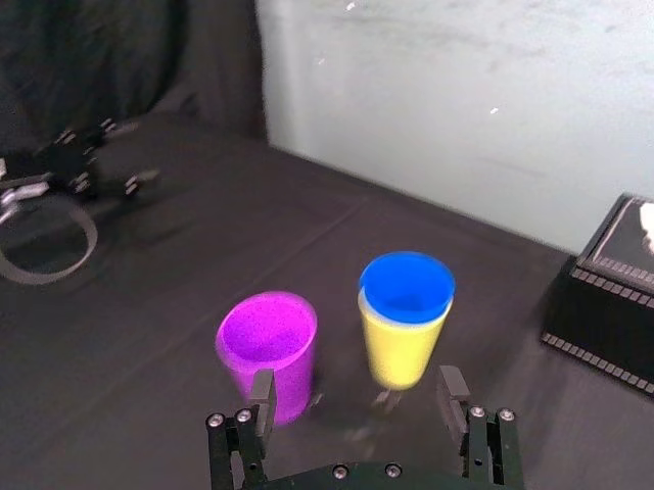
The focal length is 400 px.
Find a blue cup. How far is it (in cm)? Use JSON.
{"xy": [405, 285], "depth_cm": 31.5}
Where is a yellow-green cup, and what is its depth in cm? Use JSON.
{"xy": [401, 350], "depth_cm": 28.2}
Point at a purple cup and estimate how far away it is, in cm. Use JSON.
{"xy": [269, 343], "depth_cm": 31.3}
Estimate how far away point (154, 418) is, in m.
0.308
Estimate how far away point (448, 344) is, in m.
0.354
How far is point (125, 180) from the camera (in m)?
0.395
